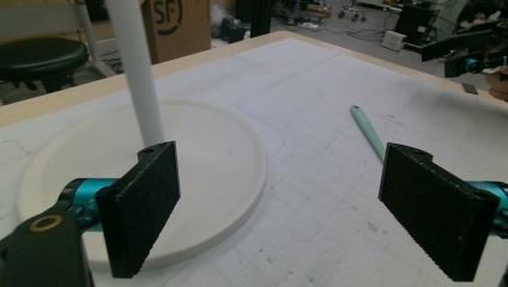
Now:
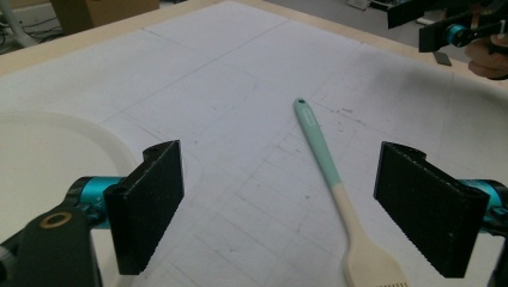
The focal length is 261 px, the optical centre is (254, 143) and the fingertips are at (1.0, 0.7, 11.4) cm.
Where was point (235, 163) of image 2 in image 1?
[314, 139]
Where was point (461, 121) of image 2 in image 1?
[482, 130]
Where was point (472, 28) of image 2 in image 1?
[484, 61]
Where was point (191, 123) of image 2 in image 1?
[280, 115]
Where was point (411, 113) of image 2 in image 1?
[440, 121]
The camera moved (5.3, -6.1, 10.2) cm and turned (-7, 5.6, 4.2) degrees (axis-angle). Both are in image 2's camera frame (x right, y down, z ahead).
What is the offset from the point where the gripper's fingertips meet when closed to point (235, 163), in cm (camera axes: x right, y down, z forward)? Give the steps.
In image 1: (314, 139)
Lens distortion: small
Without the rotation = (314, 139) rotated by (7, -5.6, -4.2) degrees = (287, 104)
Disparity in y = 104 − 163 = -59 px
Pixels from centre = 104 − 143 = -39 px
Depth = (focal length × move down − pixels from centre × move ahead) ÷ disparity = (261 × (-6.1) − (-39) × 10.2) ÷ (-59) = (-1592.1 − (-397.8)) ÷ (-59) = -1194.3 ÷ (-59) = 20.2 cm
Right of the camera = (x − centre x) × depth ÷ focal length = (235 − 254) × 20.2 ÷ 261 = -1.5 cm
Down from the camera = (y − centre y) × depth ÷ focal length = (163 − 143) × 20.2 ÷ 261 = 1.5 cm
From the fingertips = (right, down, depth) − fingertips = (-1.5, 1.5, 20.2) − (1.0, 0.7, 11.4) = (-2.5, 0.8, 8.8) cm
Between the fingers? no
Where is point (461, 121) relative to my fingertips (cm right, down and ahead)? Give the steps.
In image 1: (482, 130)
Lens distortion: small
Without the rotation = (482, 130) rotated by (7, -5.6, -4.2) degrees = (441, 85)
Disparity in y = 85 − 121 = -36 px
Pixels from centre = 85 − 143 = -58 px
Depth = (focal length × move down − pixels from centre × move ahead) ÷ disparity = (261 × (-6.1) − (-58) × 10.2) ÷ (-36) = (-1592.1 − (-591.6)) ÷ (-36) = -1000.5 ÷ (-36) = 27.8 cm
Right of the camera ≈ 22.4 cm
Down from the camera ≈ -2.4 cm
From the fingertips = (right, down, depth) − fingertips = (22.4, -2.4, 27.8) − (1.0, 0.7, 11.4) = (21.4, -3.1, 16.4) cm
Between the fingers? no
